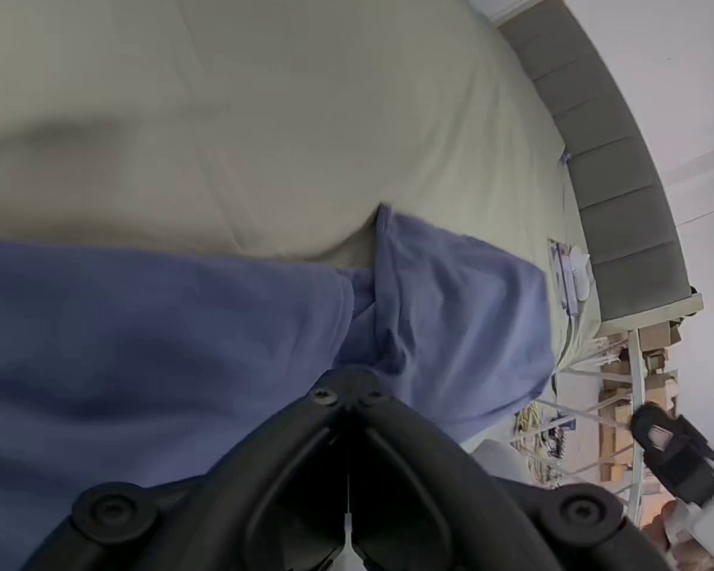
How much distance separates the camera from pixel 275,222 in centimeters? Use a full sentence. Seen from the camera, pixel 275,222 lies at a depth of 21.2 cm.
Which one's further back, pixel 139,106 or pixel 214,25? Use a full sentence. Of pixel 139,106 and pixel 214,25, the more remote from the camera is pixel 214,25.
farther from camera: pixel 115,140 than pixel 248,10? no
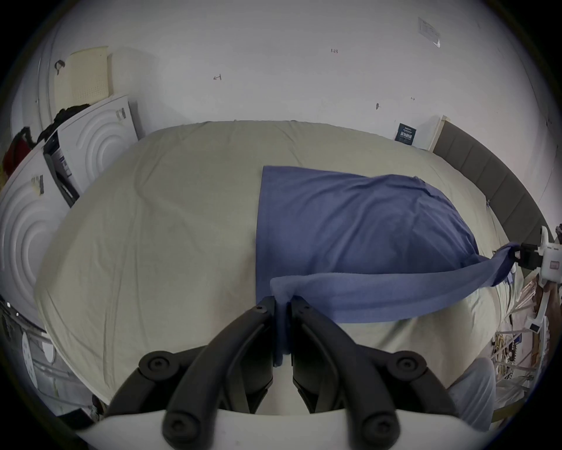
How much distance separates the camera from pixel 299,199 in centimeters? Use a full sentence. Seen from the camera, pixel 299,199 lies at a depth of 31.8 cm.
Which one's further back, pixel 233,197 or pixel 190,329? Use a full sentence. Of pixel 233,197 and pixel 190,329, the more remote from the camera is pixel 233,197.
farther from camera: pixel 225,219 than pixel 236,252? yes
